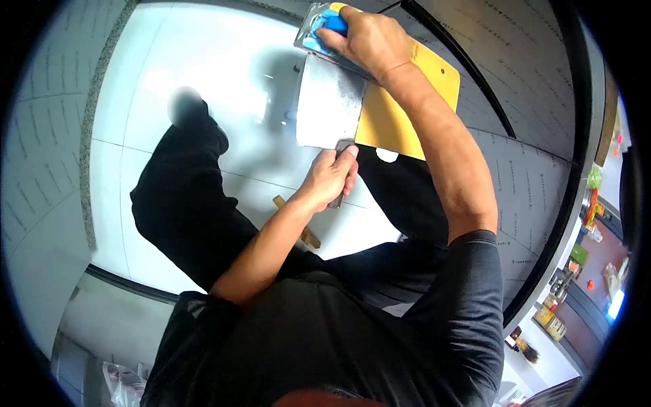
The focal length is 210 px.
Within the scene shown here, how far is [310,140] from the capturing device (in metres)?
0.33

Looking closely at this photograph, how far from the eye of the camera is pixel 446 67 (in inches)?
13.74

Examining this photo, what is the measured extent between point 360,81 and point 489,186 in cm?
25.9

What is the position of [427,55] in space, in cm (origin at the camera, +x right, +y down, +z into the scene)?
(23.4, -31.2, 32.7)

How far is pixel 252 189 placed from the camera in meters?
0.78

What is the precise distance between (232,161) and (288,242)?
49.6 centimetres

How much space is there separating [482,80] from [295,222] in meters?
0.62

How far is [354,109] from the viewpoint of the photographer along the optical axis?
32.9cm

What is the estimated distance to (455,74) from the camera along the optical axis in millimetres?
362

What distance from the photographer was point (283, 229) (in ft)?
1.06

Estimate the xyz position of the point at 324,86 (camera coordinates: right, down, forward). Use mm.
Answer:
(8, -180, 297)

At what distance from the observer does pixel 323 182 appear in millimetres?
312

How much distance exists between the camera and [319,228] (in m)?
1.00

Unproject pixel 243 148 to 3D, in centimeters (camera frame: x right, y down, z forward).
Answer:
(-27.0, -18.1, 69.4)

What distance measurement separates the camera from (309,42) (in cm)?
25.3
